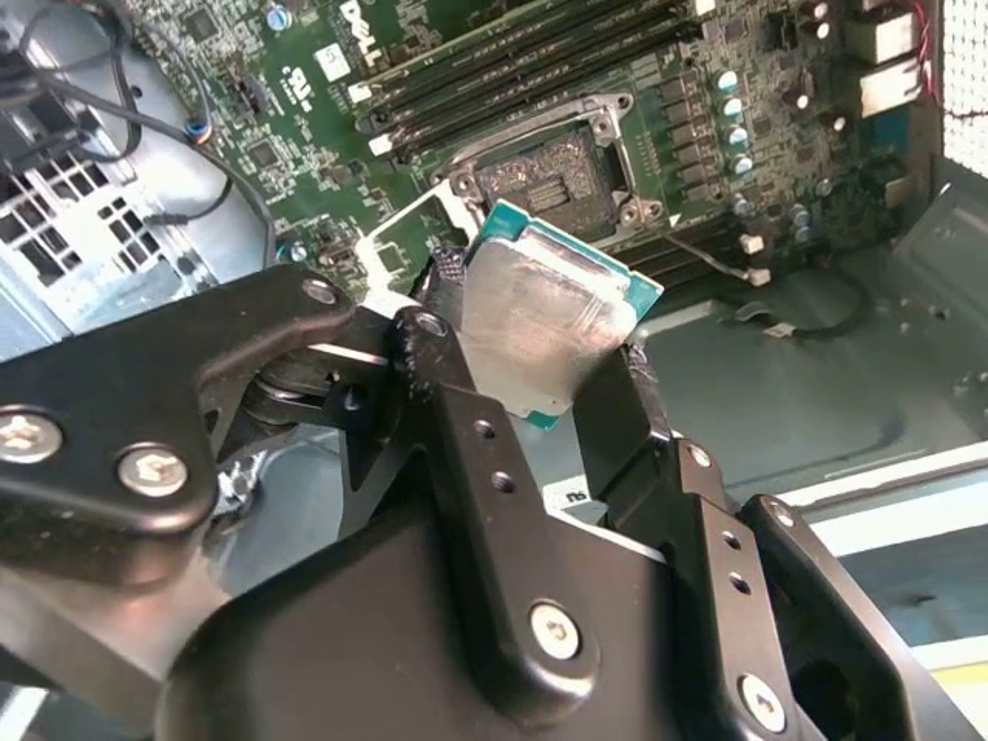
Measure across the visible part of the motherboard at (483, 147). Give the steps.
Real size: about 32.4 cm
Opposite edges: (215, 147), (893, 147)
Size in pixels = 893 - 215 = 678 px
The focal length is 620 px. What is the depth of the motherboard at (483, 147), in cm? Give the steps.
Depth = focal length * real size / size in pixels = 620 * 32.4 / 678 = 29.6 cm
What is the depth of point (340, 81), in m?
0.28
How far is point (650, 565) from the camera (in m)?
0.09
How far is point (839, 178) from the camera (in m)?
0.30
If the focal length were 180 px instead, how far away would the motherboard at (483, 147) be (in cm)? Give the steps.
Depth = focal length * real size / size in pixels = 180 * 32.4 / 678 = 8.6 cm
